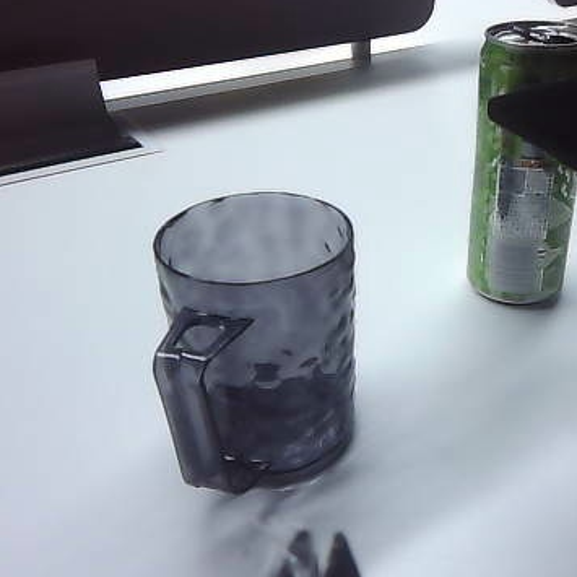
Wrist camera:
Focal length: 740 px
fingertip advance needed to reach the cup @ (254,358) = 147 millimetres
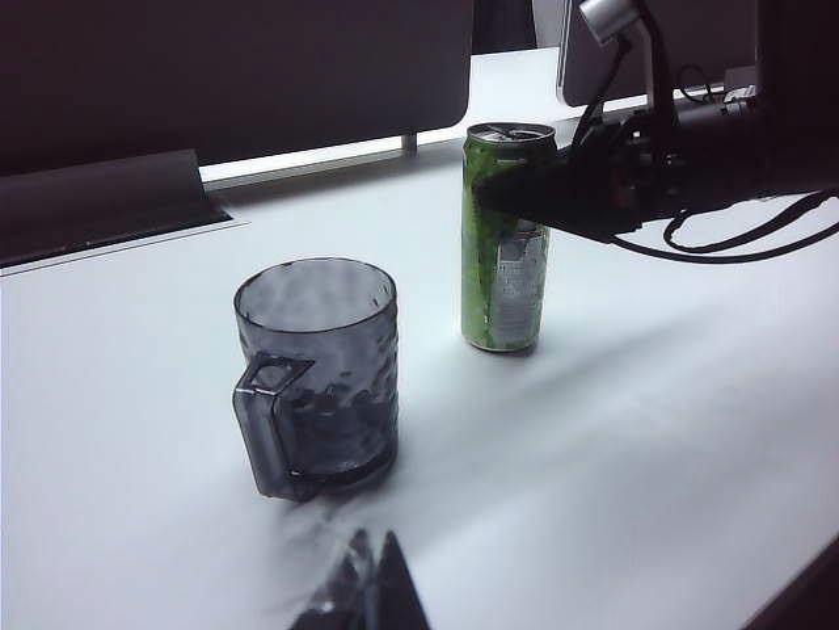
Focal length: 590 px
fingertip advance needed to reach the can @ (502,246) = 271 millimetres
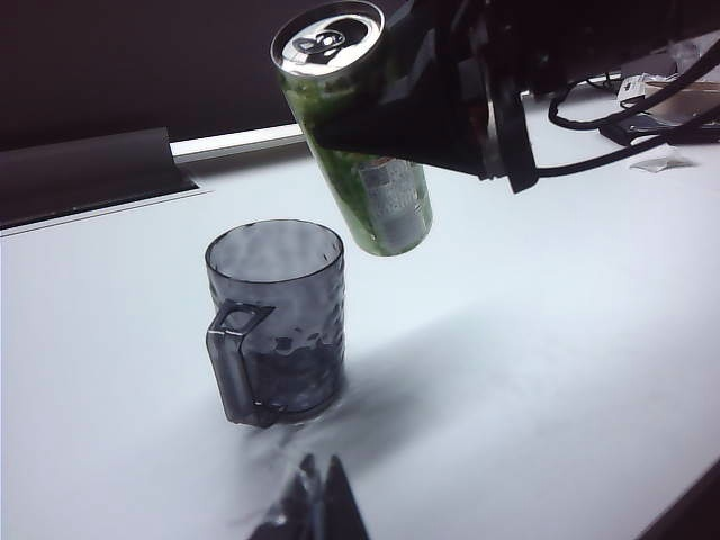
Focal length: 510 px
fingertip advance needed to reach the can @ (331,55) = 171 millimetres
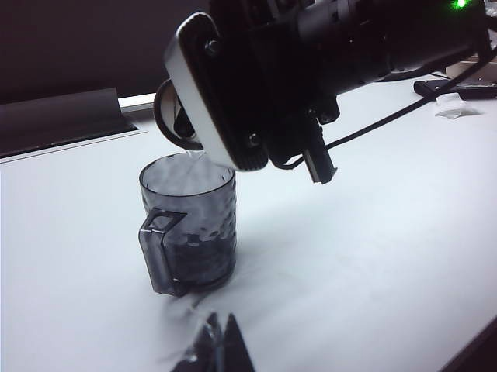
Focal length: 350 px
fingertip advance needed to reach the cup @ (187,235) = 147 millimetres
